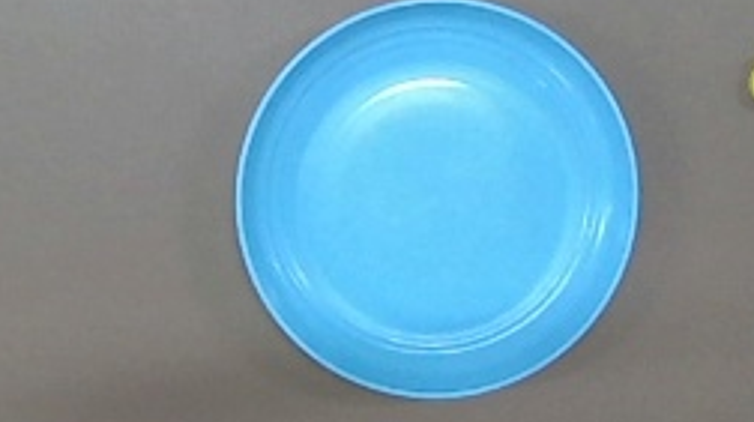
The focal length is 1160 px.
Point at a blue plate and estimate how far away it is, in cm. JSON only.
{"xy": [438, 190], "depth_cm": 58.4}
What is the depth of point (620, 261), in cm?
57.3
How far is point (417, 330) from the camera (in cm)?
59.3
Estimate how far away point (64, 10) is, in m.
0.578
